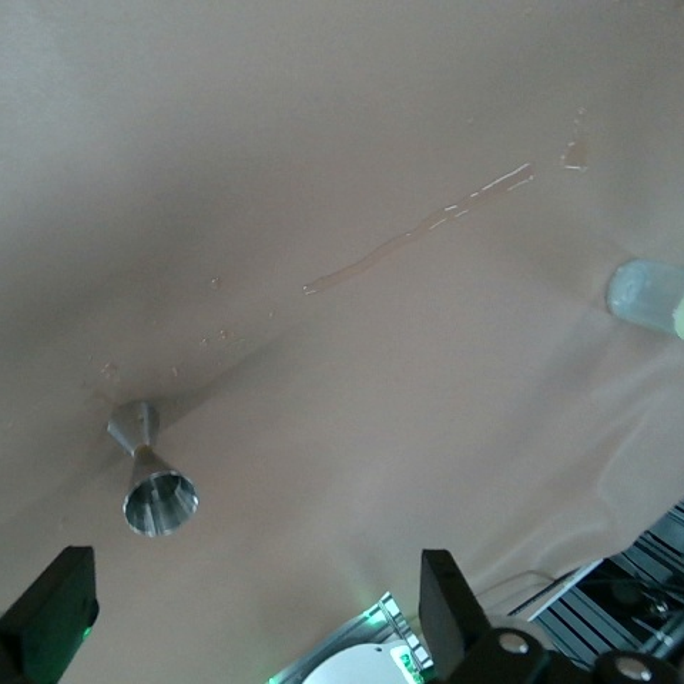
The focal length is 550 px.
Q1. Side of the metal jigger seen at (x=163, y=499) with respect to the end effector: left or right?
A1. left

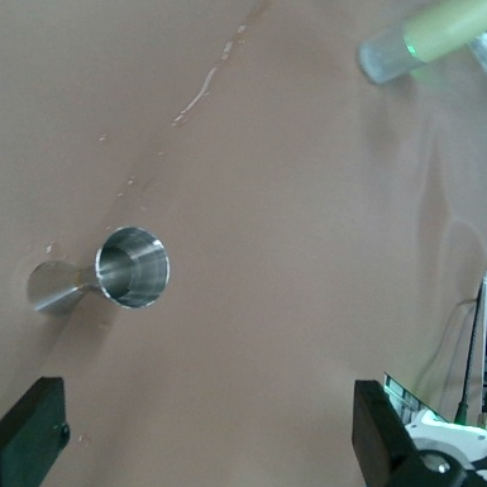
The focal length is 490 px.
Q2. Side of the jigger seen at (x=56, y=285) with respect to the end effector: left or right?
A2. left

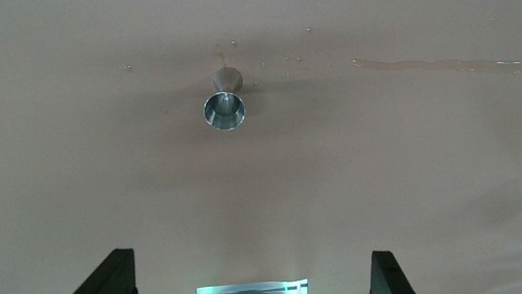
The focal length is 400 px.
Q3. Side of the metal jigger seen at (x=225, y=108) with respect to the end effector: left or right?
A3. left

